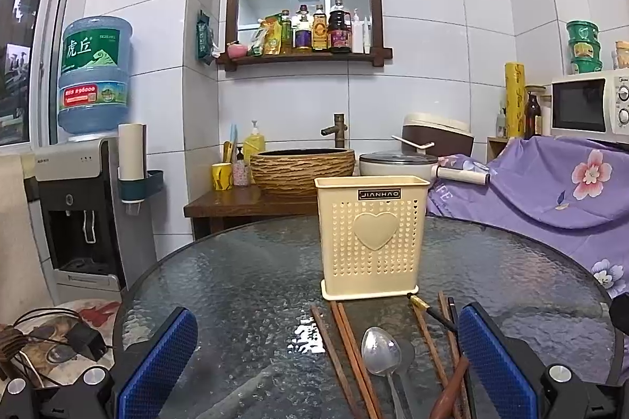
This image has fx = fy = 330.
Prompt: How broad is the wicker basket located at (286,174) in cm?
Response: 15.2 cm.

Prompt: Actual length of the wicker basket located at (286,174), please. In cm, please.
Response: 34.6 cm.

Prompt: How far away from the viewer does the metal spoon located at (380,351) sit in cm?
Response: 29.1 cm.

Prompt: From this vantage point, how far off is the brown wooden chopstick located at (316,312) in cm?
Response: 39.7 cm.

